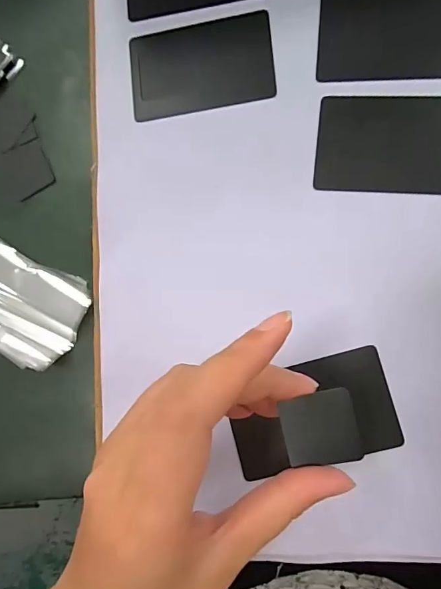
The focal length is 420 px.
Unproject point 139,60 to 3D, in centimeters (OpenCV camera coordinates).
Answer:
(-4.9, -14.0, 26.9)

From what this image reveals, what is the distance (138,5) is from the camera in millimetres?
274

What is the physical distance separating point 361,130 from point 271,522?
0.206 m

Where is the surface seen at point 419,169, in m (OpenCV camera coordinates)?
(0.108, -0.066, 0.232)

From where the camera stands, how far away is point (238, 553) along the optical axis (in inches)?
5.80

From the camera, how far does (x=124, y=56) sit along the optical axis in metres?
0.270

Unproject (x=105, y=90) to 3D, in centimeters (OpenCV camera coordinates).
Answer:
(-7.0, -12.3, 26.9)

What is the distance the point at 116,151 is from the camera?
0.260m

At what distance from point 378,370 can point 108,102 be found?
0.223 m

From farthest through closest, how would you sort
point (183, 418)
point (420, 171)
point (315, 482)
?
point (420, 171)
point (315, 482)
point (183, 418)

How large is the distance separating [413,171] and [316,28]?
9.9 centimetres

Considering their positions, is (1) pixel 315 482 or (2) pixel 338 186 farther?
(2) pixel 338 186

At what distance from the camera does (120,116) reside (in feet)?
0.863

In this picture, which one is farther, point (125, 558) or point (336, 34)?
point (336, 34)

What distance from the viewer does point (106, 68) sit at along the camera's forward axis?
0.271 meters

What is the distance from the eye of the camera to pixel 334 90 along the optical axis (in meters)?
0.245

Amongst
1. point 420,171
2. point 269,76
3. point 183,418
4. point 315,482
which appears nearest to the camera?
point 183,418

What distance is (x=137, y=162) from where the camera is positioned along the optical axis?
257 millimetres

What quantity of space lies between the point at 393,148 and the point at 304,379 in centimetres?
14.7

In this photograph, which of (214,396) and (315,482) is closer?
(214,396)

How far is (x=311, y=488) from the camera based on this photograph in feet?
0.512

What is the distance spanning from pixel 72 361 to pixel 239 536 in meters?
0.155

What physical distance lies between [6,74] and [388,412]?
327mm
